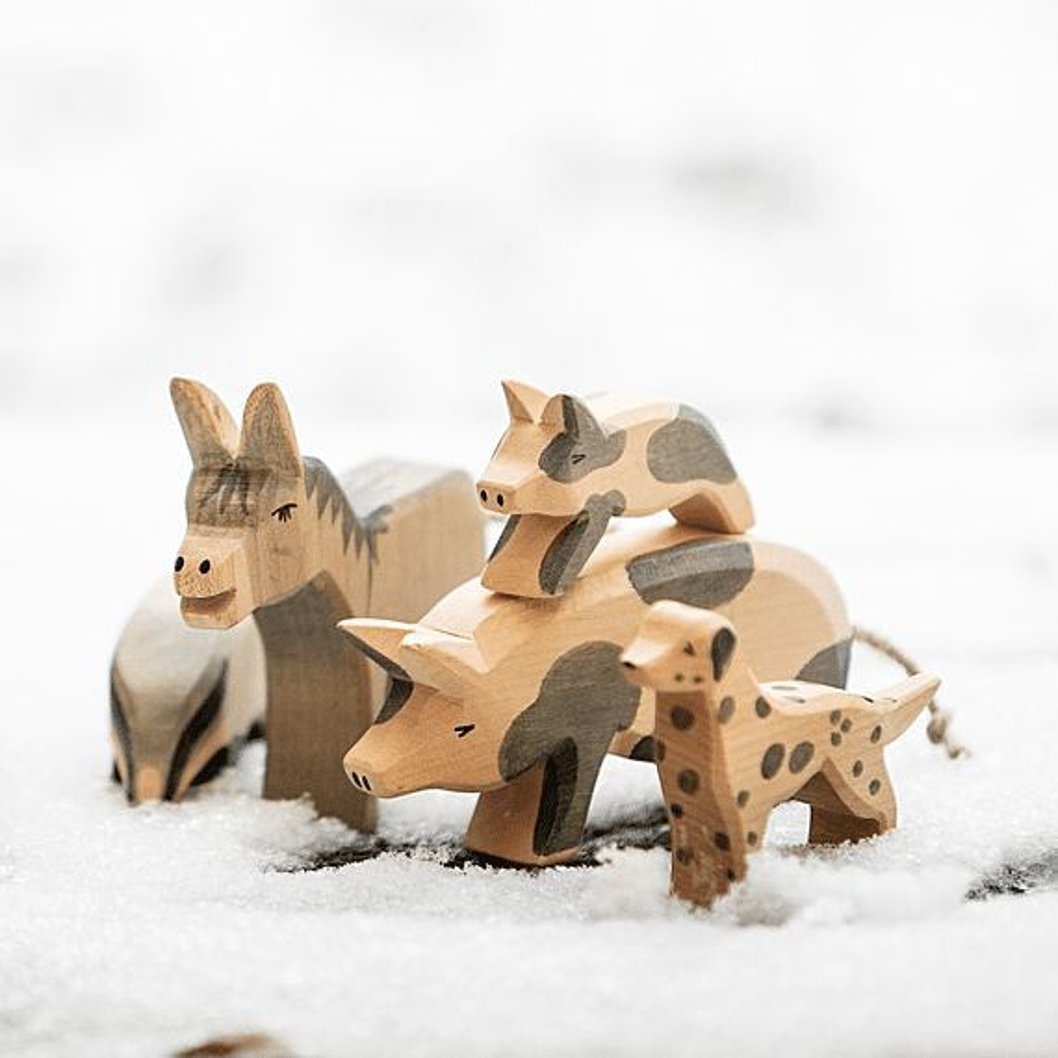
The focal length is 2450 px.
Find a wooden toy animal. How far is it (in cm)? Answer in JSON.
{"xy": [568, 678], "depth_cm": 51.5}
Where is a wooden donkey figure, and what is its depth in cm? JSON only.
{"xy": [312, 572], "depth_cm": 53.8}
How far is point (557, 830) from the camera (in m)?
0.524
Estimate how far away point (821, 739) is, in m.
0.479
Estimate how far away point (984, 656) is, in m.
0.683
